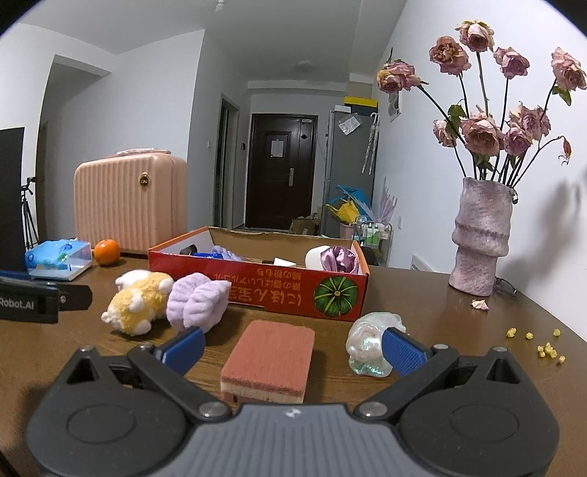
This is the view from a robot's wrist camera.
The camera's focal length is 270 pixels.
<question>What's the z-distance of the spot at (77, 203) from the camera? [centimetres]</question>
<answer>53.7 cm.</answer>
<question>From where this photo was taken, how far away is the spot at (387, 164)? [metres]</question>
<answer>2.280 m.</answer>
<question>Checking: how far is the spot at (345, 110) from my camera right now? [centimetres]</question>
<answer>274.2 cm.</answer>
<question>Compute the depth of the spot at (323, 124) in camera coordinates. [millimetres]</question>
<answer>4391 mm.</answer>
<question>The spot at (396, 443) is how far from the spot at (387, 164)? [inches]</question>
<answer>101.2 in.</answer>
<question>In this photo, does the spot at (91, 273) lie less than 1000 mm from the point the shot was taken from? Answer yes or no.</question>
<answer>Yes.</answer>
